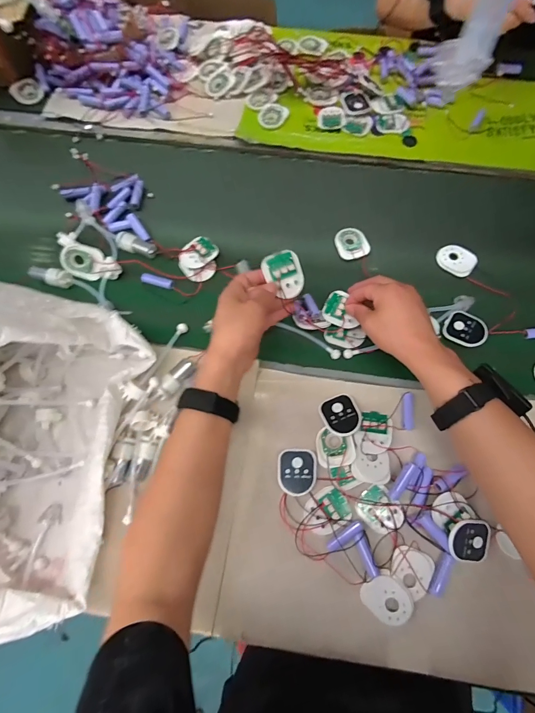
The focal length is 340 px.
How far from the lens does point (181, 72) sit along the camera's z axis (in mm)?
751

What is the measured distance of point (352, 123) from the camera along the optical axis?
66.5 centimetres

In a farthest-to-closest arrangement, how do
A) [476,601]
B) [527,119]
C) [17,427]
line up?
[527,119]
[17,427]
[476,601]

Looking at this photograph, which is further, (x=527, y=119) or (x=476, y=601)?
(x=527, y=119)

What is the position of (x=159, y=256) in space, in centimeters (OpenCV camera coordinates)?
(-18.2, -16.7, 62.0)

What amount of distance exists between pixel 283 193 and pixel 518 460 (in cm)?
58.3

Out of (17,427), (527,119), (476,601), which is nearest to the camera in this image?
(476,601)

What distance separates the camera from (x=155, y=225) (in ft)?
2.089

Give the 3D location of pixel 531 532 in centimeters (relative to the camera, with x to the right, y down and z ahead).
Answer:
(24.3, 16.3, 28.9)

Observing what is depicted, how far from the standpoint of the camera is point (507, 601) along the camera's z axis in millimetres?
363

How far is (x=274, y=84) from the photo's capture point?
0.711m

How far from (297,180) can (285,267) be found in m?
0.304

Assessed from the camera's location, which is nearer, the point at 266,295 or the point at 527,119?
the point at 266,295

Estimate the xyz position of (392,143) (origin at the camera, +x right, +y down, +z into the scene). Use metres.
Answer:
(0.235, -0.390, 0.651)

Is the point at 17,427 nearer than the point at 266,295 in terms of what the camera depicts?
No

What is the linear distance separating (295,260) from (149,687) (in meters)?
0.438

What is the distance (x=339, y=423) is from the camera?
0.444 metres

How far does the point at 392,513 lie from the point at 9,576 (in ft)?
1.540

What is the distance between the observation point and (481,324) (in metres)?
0.492

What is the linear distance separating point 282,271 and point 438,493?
342mm

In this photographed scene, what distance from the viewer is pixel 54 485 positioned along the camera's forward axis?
0.472 m

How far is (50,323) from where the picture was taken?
404mm

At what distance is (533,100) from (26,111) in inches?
39.06
